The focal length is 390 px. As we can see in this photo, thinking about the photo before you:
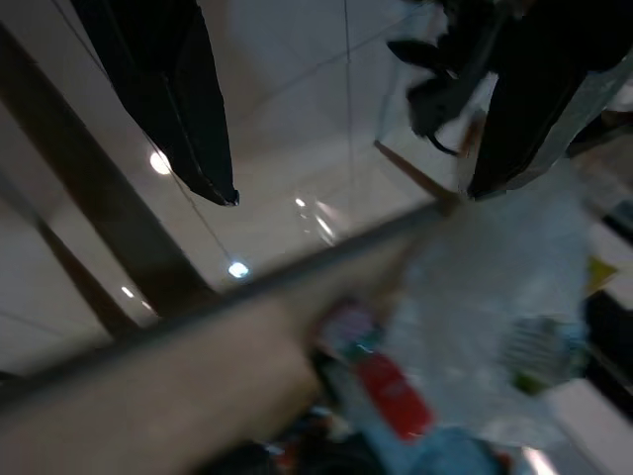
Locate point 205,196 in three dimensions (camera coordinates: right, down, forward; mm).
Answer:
(-29, -13, 101)

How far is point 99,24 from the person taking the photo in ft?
0.203

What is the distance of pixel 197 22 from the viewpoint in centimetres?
7.4

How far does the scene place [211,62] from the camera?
0.084 metres

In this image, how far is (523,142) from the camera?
0.083m

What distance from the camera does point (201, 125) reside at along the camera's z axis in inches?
3.16

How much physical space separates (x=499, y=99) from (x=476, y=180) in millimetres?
24

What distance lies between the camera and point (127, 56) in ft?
0.212

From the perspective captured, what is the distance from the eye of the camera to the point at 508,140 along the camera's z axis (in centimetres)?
8.8

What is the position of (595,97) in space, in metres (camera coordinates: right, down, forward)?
(0.050, -0.027, 0.070)

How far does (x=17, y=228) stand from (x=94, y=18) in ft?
3.023

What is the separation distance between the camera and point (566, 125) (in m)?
0.075
